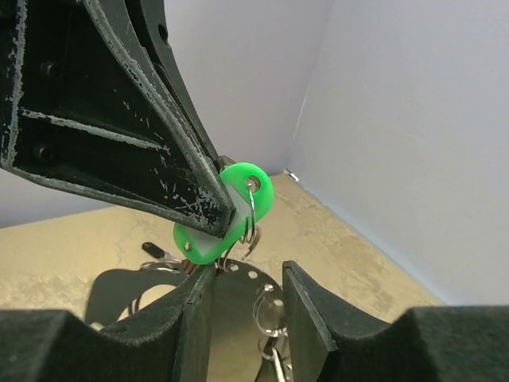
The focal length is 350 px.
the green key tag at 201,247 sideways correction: Left 1.8 cm.
